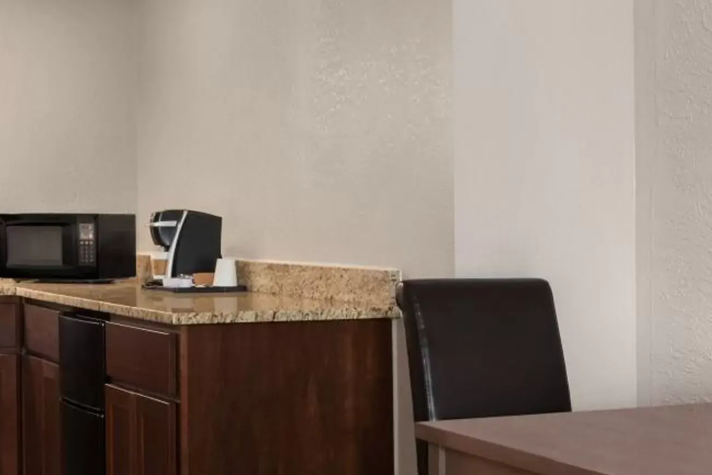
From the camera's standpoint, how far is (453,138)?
3.34m

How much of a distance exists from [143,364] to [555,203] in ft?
3.60

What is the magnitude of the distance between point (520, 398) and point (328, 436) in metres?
0.68

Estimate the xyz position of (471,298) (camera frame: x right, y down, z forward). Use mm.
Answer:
(245, 129, 2966)

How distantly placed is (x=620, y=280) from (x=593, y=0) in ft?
2.32

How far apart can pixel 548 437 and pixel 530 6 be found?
1.50 metres

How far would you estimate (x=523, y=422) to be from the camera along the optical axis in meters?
2.39

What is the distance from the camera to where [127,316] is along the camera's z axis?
142 inches

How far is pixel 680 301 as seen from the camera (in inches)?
134

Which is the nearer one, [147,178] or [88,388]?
[88,388]

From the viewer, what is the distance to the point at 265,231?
4387 millimetres

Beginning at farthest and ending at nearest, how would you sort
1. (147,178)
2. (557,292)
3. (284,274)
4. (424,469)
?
(147,178), (284,274), (557,292), (424,469)

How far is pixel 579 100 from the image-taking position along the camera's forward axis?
3.48 meters

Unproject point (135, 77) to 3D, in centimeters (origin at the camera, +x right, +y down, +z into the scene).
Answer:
(-88, -64, 566)

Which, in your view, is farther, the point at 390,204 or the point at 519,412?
the point at 390,204

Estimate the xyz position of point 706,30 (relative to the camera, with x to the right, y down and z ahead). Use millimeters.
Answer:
(829, -489, 3275)

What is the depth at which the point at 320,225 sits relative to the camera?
13.1ft

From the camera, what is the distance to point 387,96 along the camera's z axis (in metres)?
3.64

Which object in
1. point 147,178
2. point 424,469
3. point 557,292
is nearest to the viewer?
point 424,469

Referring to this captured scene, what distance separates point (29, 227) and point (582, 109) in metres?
2.37

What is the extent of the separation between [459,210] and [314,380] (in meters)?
0.55

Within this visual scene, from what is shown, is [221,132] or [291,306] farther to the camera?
[221,132]

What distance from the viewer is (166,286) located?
4391mm
